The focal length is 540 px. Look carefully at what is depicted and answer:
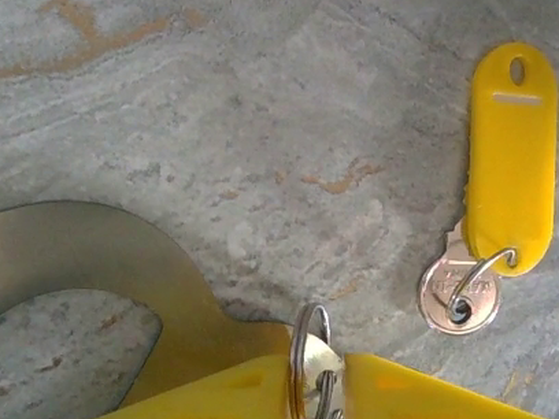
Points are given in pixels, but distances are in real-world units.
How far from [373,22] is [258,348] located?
64 mm

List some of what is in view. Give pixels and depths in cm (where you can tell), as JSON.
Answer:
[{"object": "worktop", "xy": [137, 18], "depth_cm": 8.5}, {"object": "small silver key", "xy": [465, 299], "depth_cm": 11.1}, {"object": "thin silver metal keyring", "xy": [311, 332]}]

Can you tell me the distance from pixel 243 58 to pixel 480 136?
0.051 m

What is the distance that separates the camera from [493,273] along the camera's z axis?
0.111m

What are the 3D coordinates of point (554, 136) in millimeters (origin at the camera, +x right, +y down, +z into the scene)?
(59, -16, 112)

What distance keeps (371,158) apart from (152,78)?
0.043 metres

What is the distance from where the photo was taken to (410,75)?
0.103m

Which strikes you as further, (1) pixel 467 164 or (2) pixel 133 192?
(1) pixel 467 164

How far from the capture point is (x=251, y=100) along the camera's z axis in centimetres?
9.3

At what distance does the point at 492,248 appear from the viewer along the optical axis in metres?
0.109

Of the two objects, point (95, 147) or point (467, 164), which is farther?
point (467, 164)

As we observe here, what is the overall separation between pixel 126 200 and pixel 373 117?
0.155 ft

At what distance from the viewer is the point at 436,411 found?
0.232 feet

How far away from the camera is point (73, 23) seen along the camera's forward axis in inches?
3.25

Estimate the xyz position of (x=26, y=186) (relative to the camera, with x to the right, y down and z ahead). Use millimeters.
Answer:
(-39, -4, 84)

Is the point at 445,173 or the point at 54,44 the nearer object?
the point at 54,44

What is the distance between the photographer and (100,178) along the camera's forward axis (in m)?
0.087

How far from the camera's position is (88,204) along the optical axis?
3.44 inches
